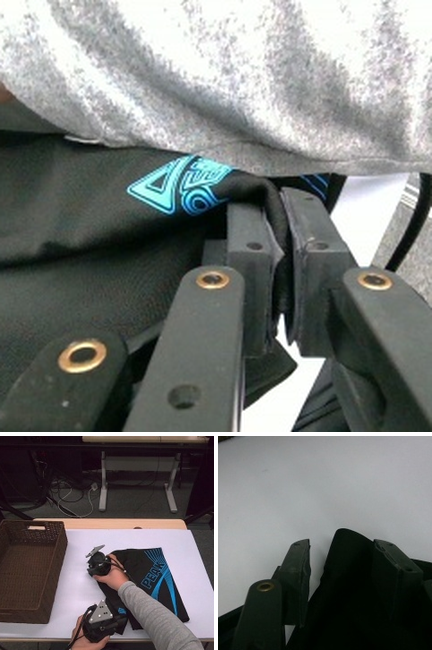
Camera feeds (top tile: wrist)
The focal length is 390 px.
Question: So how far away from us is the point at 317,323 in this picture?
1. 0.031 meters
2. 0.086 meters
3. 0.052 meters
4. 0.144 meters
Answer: 2. 0.086 meters

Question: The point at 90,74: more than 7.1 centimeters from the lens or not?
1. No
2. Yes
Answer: 2. Yes

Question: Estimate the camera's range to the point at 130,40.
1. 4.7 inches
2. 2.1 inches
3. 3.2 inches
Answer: 1. 4.7 inches

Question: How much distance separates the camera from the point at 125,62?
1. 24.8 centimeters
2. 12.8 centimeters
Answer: 2. 12.8 centimeters

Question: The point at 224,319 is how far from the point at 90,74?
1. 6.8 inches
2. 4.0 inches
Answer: 2. 4.0 inches

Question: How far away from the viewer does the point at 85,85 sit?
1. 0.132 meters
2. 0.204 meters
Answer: 1. 0.132 meters

